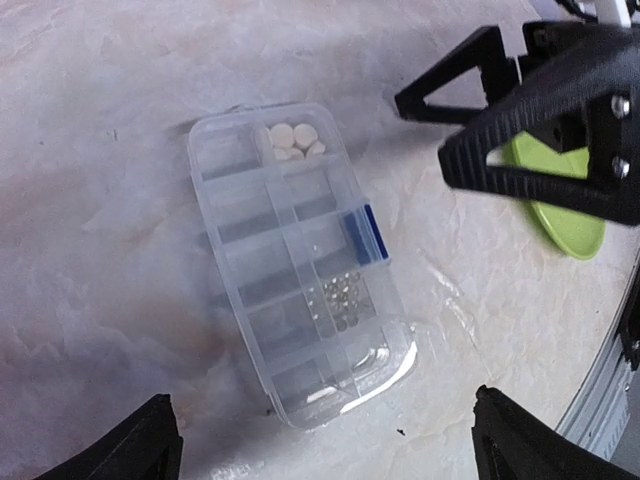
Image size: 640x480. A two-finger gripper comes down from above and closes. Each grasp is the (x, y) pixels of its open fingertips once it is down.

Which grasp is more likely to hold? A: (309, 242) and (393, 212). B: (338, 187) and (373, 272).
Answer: A

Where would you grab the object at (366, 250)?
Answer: [[322, 247], [392, 228]]

